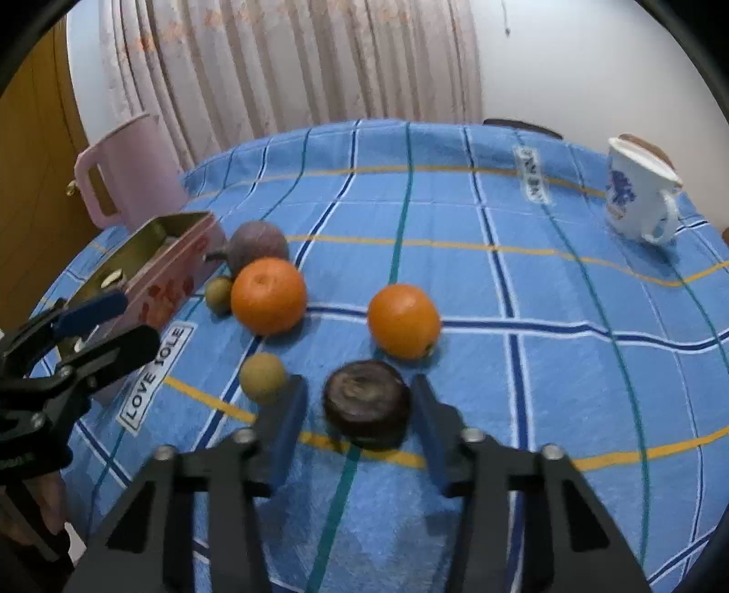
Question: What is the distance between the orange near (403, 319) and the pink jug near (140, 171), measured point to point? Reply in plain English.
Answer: Around 501 millimeters, point to point.

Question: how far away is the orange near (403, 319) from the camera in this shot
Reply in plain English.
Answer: About 130 millimeters from the camera.

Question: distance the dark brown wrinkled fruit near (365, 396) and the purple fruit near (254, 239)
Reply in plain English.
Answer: Just about 126 millimeters.

